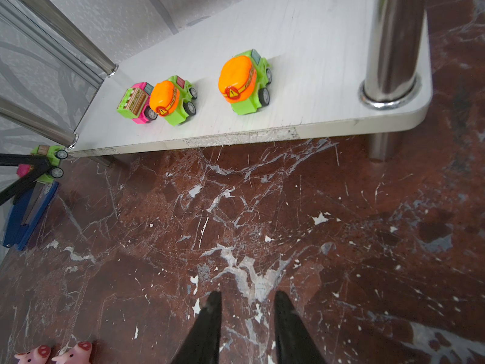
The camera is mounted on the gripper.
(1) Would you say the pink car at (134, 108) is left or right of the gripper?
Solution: left
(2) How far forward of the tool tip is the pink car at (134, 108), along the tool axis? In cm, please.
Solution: roughly 18.1 centimeters
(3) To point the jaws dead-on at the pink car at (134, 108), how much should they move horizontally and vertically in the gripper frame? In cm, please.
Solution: left: 12.1 centimeters, up: 5.4 centimeters
